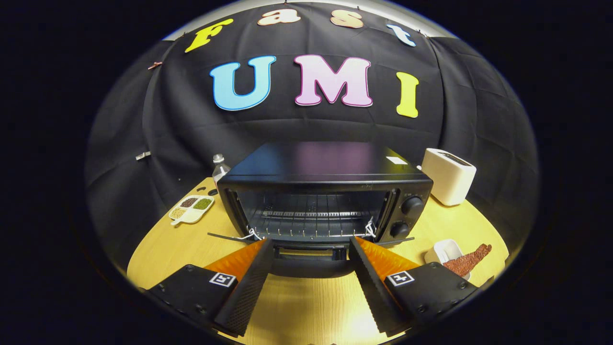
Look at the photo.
### Between the spot at pixel [325, 155] and the spot at pixel [299, 153], what's the distance (cm)?
5.7 centimetres

### How far into the scene is the black metal toaster oven at pixel [326, 192], counting from the camera (cm)? Don't guess: give "NOT_FOUND" if it isn't shown.
19.9 centimetres

### From where the camera is, is the spot at pixel [189, 235] the more distant one compared to the spot at pixel [334, 64]?
Nope

